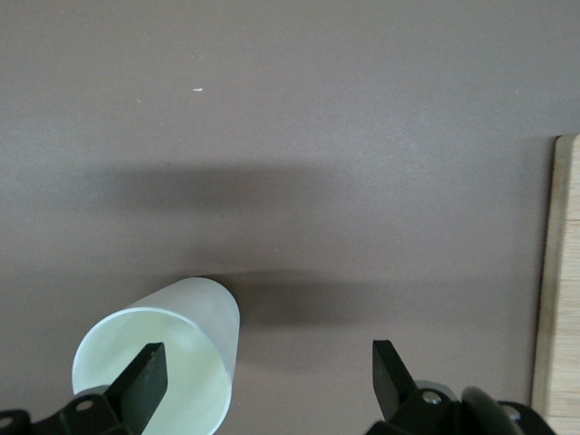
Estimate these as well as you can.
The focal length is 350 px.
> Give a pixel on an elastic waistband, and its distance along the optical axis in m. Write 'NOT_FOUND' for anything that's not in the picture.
NOT_FOUND
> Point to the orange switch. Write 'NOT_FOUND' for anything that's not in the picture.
NOT_FOUND
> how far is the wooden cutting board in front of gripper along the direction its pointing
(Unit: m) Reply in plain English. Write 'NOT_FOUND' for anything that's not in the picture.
The axial distance from the jaws to the wooden cutting board is 0.053m.
